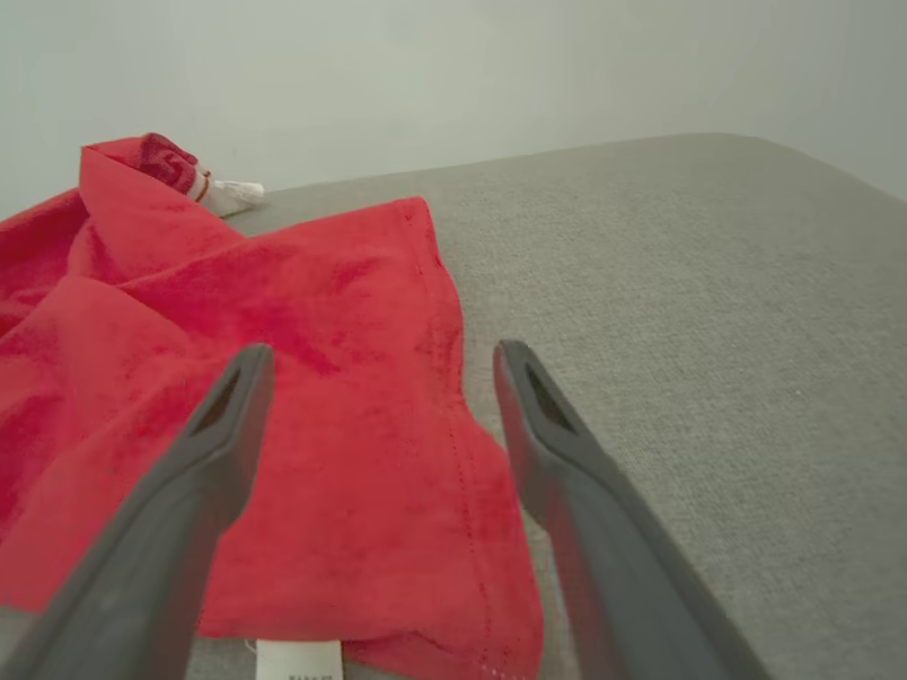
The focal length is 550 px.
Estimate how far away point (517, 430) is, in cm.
9.5
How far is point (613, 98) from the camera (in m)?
0.58
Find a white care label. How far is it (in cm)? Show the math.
Position in the image: (298, 667)
Edges: (256, 673), (342, 673)
Size in pixels = 342 - 256 = 86 px
Physical size ≈ 2.5 cm
Distance from the camera = focal length × physical size / size in pixels = 550 × 2.5 / 86 = 16.0 cm
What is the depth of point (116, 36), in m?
0.53
